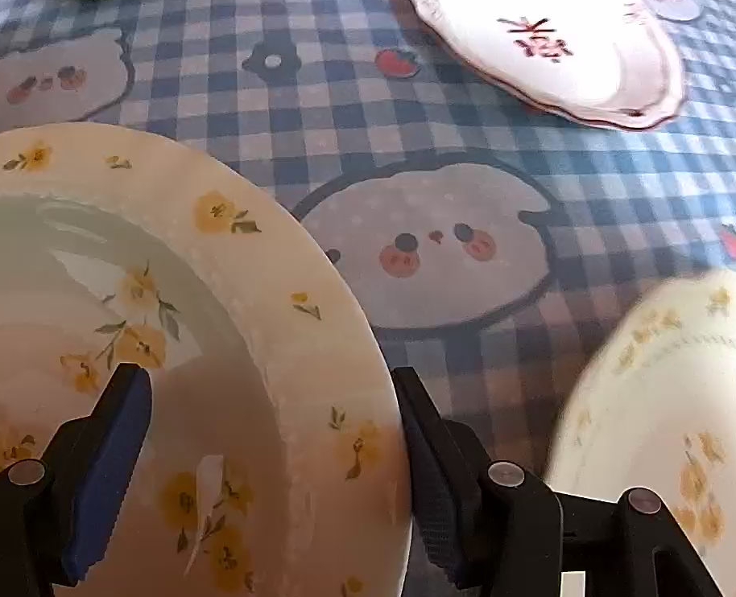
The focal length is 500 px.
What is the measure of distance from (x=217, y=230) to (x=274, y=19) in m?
0.189

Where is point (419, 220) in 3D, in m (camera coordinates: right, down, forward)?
(0.022, -0.032, 0.207)

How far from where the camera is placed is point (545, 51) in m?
0.249

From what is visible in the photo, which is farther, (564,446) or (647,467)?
(647,467)

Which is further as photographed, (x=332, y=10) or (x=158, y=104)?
(x=332, y=10)

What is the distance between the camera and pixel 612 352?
15.9 cm

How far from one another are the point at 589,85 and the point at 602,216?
8.2cm

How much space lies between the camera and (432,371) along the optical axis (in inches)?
7.30

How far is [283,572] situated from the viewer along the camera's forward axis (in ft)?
0.291

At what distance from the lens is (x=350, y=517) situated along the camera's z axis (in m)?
0.093

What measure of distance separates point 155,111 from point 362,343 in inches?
6.89

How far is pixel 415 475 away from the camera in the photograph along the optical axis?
0.312 feet

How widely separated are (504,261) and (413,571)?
127mm

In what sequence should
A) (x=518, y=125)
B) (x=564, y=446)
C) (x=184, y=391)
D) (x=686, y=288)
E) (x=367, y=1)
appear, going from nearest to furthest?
(x=184, y=391), (x=564, y=446), (x=686, y=288), (x=518, y=125), (x=367, y=1)

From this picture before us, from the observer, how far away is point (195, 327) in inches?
4.62

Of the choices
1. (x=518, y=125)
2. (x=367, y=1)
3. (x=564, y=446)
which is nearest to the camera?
(x=564, y=446)

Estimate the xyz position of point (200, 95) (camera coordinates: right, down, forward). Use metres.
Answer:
(-0.079, -0.099, 0.216)

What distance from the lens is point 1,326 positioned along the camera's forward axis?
121mm

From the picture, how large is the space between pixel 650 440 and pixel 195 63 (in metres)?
0.278

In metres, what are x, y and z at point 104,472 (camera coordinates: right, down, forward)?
(-0.045, 0.032, 0.075)

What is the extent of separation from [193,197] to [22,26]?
0.251 meters

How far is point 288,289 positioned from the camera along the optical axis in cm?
10.9

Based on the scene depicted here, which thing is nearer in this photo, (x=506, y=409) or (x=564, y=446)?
(x=564, y=446)
